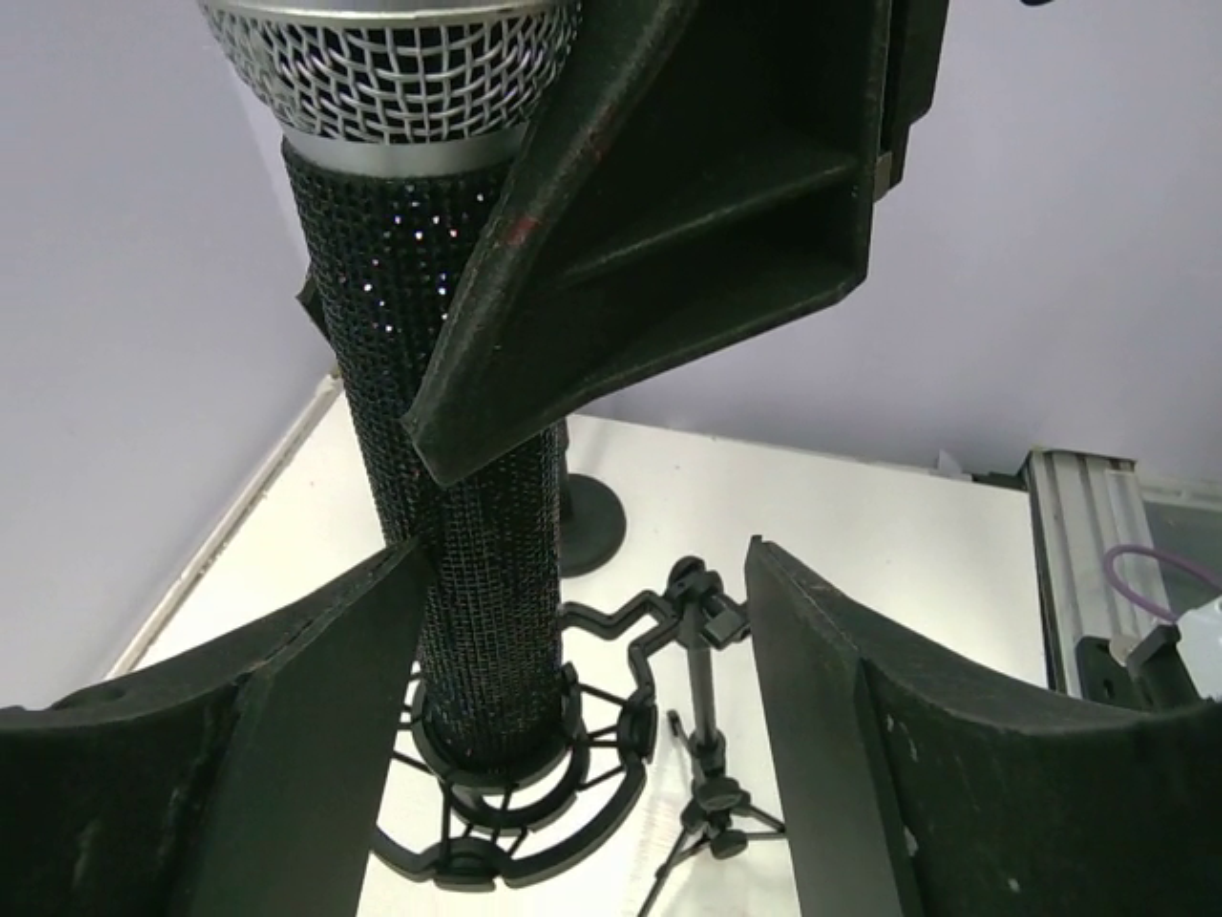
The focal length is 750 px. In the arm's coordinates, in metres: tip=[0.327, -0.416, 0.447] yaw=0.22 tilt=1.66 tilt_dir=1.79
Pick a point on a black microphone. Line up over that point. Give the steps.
Black microphone: at (401, 100)
Spot straight below the gripper: (584, 561)
Offset right in the image ≈ -0.015 m
Offset up in the image ≈ 0.003 m
Image right, in the arm's axes = (cos(yaw), sin(yaw)) = (cos(0.22), sin(0.22)) = (0.976, 0.218)
Image up, in the arm's axes = (-sin(yaw), cos(yaw)) = (-0.218, 0.976)
Move = offset right × image right + offset up × image up = -0.015 × (0.976, 0.218) + 0.003 × (-0.218, 0.976) = (-0.015, 0.000) m
Goal = tip + move = (0.327, -0.416) + (-0.015, 0.000) = (0.312, -0.416) m
Distance to move = √((-0.015)² + 0.000²) = 0.015 m
Lined up already (within 0.02 m)? 0.015 < 0.02, so yes
